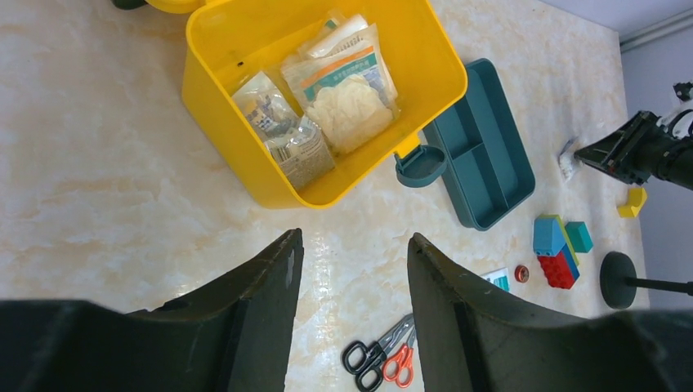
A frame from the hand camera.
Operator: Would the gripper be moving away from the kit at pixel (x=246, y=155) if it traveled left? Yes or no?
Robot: No.
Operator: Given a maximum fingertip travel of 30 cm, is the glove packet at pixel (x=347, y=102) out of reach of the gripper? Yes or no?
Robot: No.
